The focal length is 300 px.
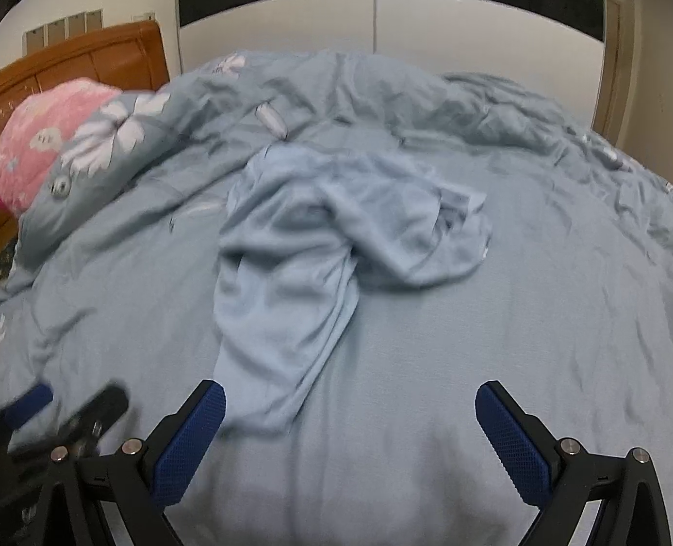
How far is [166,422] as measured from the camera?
0.245 ft

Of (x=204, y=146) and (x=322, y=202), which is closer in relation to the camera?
(x=322, y=202)

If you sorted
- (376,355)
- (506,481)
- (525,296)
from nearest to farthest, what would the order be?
(506,481) → (376,355) → (525,296)

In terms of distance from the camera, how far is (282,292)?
0.632 feet

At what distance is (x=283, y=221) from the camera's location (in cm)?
20.8

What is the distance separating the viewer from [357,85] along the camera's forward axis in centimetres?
45.5

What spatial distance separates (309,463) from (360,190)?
0.190m

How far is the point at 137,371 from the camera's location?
6.48 inches

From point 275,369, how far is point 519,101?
707 millimetres

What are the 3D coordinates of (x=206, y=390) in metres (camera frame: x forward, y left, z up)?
(0.097, 0.049, -0.043)

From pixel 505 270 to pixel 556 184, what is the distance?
0.232 m

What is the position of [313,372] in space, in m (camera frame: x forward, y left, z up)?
(0.150, 0.012, -0.052)

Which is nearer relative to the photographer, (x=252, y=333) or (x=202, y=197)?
(x=252, y=333)

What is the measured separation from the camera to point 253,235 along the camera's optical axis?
209mm

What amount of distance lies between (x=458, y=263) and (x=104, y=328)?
0.293 meters

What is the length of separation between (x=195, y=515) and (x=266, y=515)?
3.9 cm

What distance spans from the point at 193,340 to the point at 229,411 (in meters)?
0.069

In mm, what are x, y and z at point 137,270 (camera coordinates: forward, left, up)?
(238, 189, 7)

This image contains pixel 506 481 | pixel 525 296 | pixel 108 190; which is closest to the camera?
pixel 506 481

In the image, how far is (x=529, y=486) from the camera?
55 mm

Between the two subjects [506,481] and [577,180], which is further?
[577,180]

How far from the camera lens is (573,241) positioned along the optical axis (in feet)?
0.786

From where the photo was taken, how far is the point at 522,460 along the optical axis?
0.063 m
